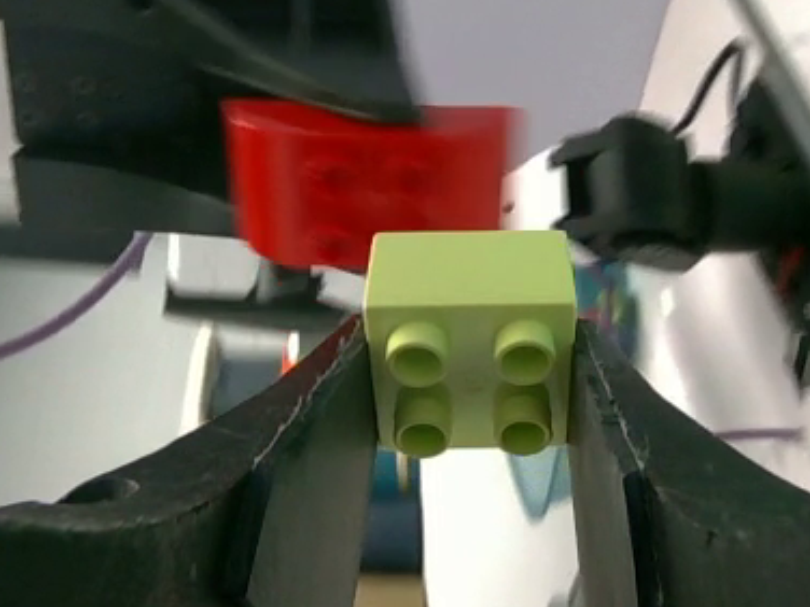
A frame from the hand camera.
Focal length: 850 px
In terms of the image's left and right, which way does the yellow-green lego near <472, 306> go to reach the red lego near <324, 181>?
Left
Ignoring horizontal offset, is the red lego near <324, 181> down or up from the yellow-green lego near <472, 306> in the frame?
Up
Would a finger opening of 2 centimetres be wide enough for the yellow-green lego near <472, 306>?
No
